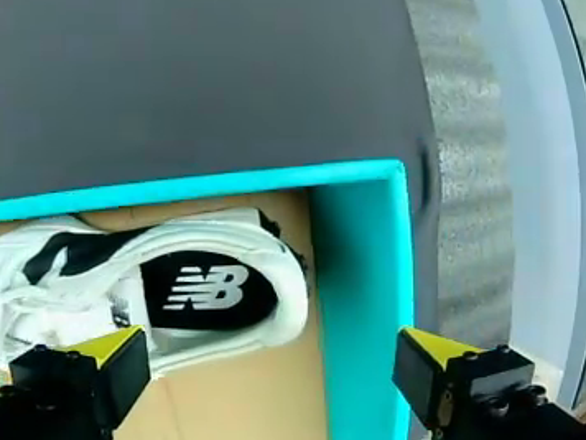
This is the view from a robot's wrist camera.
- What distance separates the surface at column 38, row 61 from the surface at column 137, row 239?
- 20.6 centimetres
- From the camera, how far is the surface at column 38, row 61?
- 22.3 centimetres
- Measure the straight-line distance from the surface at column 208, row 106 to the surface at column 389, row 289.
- 19.8 centimetres
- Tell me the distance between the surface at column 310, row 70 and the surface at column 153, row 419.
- 35.2 centimetres
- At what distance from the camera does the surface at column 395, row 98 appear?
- 31.0 centimetres
